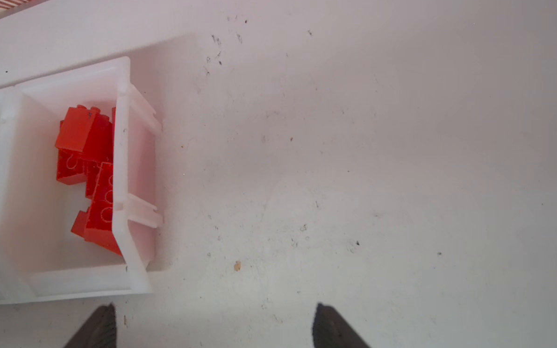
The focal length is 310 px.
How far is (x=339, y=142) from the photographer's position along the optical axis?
11.69 inches

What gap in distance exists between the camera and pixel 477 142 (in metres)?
0.29

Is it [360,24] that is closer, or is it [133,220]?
[133,220]

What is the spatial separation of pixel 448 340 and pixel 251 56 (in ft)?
0.90

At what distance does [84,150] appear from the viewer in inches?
9.78

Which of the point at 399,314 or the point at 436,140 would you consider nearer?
the point at 399,314

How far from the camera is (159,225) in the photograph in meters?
0.27

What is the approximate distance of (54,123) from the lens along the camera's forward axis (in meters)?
0.28

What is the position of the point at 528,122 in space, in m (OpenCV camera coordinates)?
(0.189, -0.041, 0.292)

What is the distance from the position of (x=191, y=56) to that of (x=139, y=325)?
25.8cm

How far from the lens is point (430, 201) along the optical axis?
280mm

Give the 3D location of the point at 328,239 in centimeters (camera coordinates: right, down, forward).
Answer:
(3.7, 4.9, 27.6)

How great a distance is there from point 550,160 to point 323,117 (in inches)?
6.41

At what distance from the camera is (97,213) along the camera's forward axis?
0.24 m

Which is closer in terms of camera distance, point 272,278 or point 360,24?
point 272,278

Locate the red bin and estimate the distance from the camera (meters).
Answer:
(70, 74), 0.247 meters

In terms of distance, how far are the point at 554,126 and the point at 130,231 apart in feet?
1.08

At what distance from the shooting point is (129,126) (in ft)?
0.76
